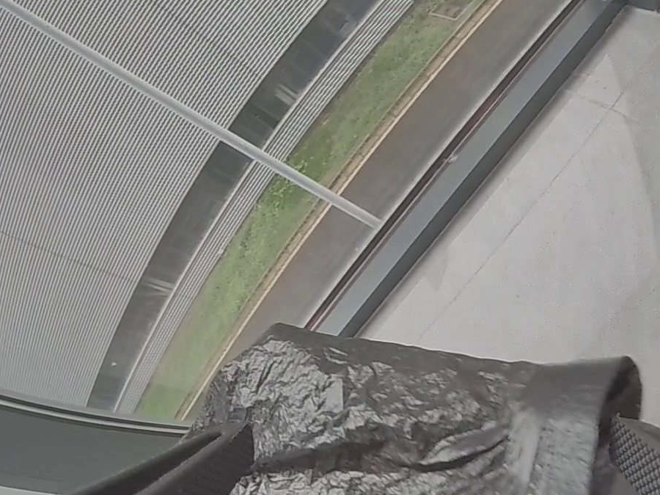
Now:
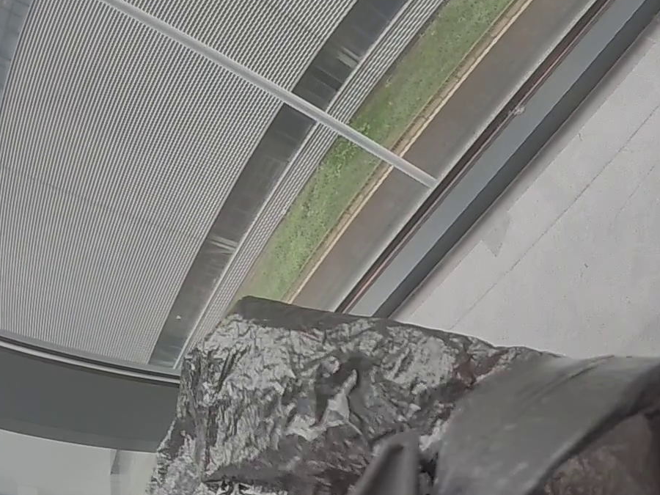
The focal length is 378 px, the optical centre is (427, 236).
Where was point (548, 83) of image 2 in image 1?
[479, 134]
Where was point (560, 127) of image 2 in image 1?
[490, 174]
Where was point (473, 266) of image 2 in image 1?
[416, 302]
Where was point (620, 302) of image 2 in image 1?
[549, 327]
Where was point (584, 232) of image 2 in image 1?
[514, 267]
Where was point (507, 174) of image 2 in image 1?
[443, 217]
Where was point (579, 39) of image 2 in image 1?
[506, 93]
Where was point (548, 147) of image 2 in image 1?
[480, 191]
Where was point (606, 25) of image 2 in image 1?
[530, 80]
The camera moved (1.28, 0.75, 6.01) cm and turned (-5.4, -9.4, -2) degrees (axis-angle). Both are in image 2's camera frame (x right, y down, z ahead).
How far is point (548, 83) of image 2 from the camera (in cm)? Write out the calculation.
Match in image 1: (479, 134)
Lens distortion: too large to triangulate
Depth by eye: about 63.8 cm
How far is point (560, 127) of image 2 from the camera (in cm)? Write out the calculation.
Match in image 1: (490, 174)
Lens distortion: too large to triangulate
Depth by eye: about 64.1 cm
